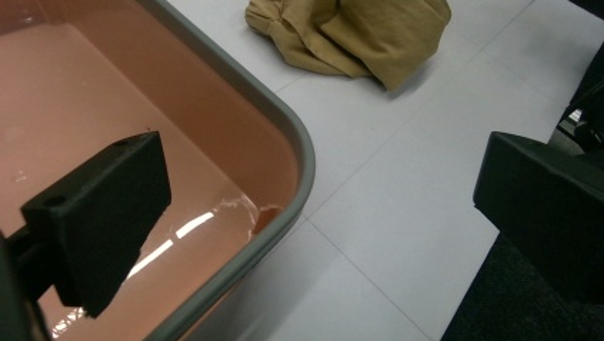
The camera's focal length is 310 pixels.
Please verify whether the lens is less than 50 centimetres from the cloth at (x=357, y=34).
yes
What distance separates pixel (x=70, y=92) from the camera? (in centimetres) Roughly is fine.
roughly 21 centimetres
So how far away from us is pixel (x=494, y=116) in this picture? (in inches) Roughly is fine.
roughly 12 inches
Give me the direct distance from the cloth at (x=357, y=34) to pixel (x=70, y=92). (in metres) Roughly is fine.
roughly 0.23 metres
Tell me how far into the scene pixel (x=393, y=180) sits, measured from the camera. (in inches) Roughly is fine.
roughly 9 inches
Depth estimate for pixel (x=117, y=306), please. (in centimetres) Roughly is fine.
roughly 16 centimetres
